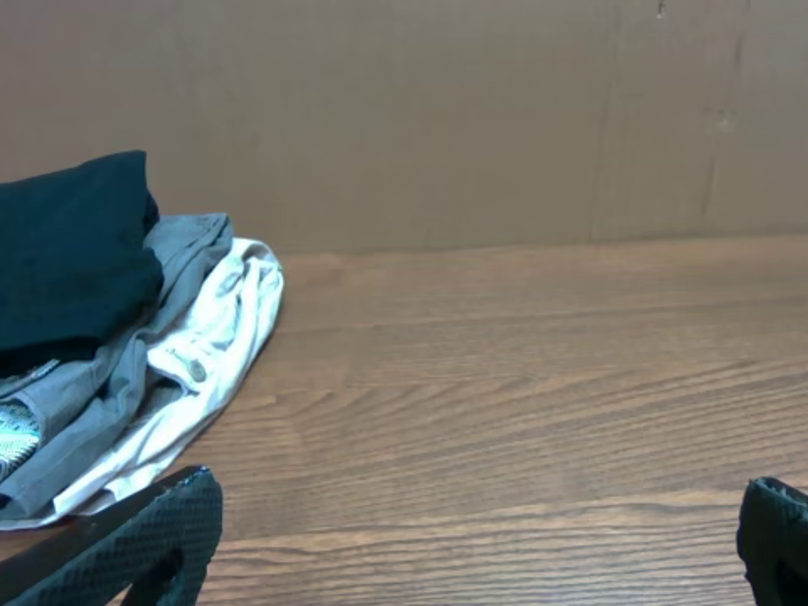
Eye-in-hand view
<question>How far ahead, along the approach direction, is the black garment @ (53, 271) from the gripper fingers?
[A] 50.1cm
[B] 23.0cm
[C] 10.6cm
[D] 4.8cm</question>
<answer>[B] 23.0cm</answer>
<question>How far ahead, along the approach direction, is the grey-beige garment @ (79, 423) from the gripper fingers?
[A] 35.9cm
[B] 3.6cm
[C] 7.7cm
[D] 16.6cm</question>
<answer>[D] 16.6cm</answer>
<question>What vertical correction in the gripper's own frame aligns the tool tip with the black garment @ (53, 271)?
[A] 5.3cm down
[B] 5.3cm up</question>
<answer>[A] 5.3cm down</answer>
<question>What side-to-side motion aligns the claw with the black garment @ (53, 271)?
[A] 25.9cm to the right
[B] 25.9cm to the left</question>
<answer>[B] 25.9cm to the left</answer>
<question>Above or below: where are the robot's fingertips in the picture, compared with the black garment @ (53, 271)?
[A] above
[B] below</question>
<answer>[B] below</answer>
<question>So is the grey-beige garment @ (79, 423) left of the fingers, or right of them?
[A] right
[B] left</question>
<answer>[B] left</answer>
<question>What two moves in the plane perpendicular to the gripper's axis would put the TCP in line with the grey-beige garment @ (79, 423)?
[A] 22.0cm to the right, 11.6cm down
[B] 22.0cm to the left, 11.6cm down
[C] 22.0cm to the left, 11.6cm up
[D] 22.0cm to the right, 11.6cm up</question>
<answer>[B] 22.0cm to the left, 11.6cm down</answer>
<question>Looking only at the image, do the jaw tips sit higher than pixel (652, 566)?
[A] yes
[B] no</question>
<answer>[A] yes</answer>
